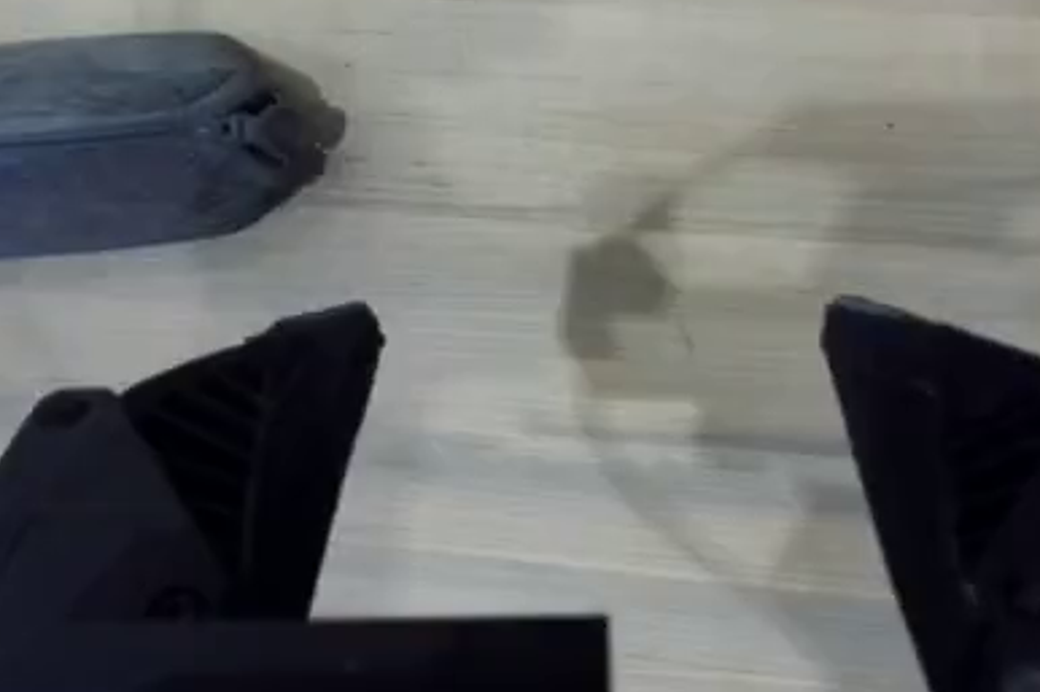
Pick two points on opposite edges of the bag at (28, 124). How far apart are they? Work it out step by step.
Real size ≈ 8.4 cm
Edge pixels: (22, 44), (40, 253)
Apparent size = √((40 - 22)² + (253 - 44)²) = 210 px
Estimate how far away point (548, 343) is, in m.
0.414
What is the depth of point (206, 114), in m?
0.362
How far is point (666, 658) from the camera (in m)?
0.417
